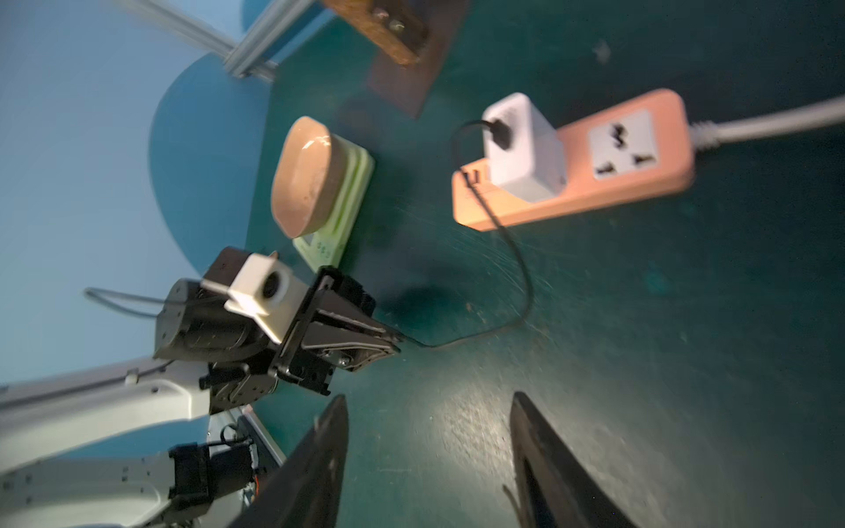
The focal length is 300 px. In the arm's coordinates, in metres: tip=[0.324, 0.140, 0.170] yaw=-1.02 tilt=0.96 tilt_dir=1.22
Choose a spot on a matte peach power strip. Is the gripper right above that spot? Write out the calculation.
Matte peach power strip: pixel (629, 155)
Spot straight below the gripper: (573, 368)
Offset right in the image ~ 0.054 m
Offset up in the image ~ 0.121 m
Image right, in the arm's axes = (cos(yaw), sin(yaw)) = (cos(-1.02), sin(-1.02)) = (0.523, -0.852)
Image up, in the arm's axes = (-sin(yaw), cos(yaw)) = (0.852, 0.523)
Move = offset right * image right + offset up * image up = 0.054 * (0.523, -0.852) + 0.121 * (0.852, 0.523) = (0.131, 0.017) m
Target = tip + move = (0.324, 0.140) + (0.131, 0.017) = (0.455, 0.157) m
Length of the move = sqrt(0.131**2 + 0.017**2) = 0.132 m
Lined up (within 0.02 m)? 0.132 >= 0.02, so no
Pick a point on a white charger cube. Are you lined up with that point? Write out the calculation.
White charger cube: pixel (526, 167)
Spot straight below the gripper: (573, 368)
Offset right in the image ~ 0.009 m (measured parallel to the ground, though from here the point appears left of the landing spot)
Offset up in the image ~ 0.111 m
Image right, in the arm's axes = (cos(yaw), sin(yaw)) = (cos(-1.02), sin(-1.02)) = (0.523, -0.852)
Image up, in the arm's axes = (-sin(yaw), cos(yaw)) = (0.852, 0.523)
Move = offset right * image right + offset up * image up = 0.009 * (0.523, -0.852) + 0.111 * (0.852, 0.523) = (0.099, 0.050) m
Target = tip + move = (0.324, 0.140) + (0.099, 0.050) = (0.423, 0.190) m
Length of the move = sqrt(0.099**2 + 0.050**2) = 0.111 m
Lined up (within 0.02 m)? 0.111 >= 0.02, so no
